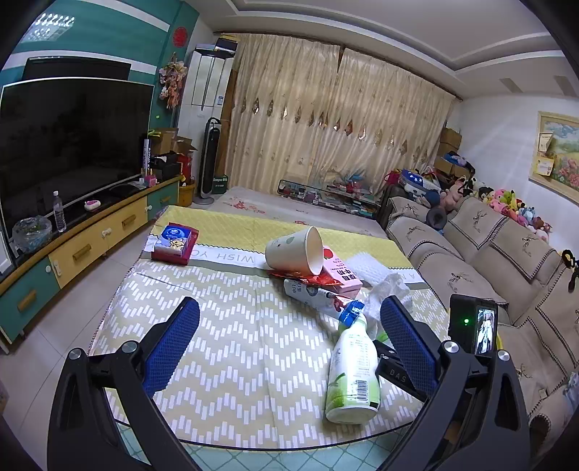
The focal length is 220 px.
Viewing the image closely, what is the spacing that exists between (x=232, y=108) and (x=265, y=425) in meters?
3.03

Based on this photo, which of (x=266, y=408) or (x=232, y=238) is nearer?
(x=266, y=408)

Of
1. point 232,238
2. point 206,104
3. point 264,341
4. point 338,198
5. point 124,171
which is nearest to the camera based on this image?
point 264,341

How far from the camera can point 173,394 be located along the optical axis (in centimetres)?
16.5

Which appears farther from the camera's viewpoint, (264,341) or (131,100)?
(131,100)

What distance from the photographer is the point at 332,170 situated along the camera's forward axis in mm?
2819

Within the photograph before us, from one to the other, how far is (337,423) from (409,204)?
2287 millimetres

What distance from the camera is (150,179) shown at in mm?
1562

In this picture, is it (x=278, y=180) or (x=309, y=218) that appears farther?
(x=278, y=180)

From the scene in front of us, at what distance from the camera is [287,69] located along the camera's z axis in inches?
86.38

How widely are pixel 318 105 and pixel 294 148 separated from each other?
2.157 feet

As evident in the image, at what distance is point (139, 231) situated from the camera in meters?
1.58

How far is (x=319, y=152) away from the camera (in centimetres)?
275.3

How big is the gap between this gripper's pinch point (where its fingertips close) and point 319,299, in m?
0.18

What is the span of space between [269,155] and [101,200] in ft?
6.89

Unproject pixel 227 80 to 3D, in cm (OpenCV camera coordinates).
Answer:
(-68.5, -181.7, 202.0)

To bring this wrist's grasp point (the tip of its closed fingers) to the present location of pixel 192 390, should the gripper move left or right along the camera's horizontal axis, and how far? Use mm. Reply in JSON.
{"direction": "left", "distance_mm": 99}

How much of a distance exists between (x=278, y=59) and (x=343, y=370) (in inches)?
121.49

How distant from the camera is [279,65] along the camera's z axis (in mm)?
2174

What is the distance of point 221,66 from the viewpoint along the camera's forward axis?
1870 mm

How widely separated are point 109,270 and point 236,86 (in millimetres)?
2534

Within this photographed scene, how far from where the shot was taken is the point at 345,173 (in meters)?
2.79

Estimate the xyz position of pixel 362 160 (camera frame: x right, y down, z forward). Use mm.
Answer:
(980, -1027, 2675)

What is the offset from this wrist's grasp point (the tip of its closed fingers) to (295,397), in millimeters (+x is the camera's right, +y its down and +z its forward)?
(9, 139, 67)

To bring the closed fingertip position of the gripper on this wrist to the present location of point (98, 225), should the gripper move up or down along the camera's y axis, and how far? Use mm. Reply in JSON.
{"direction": "up", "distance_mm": 123}

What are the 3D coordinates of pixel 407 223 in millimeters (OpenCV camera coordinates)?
(1111, -142, 1844)

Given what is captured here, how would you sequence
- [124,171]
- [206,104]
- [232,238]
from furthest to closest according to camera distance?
[206,104] → [124,171] → [232,238]
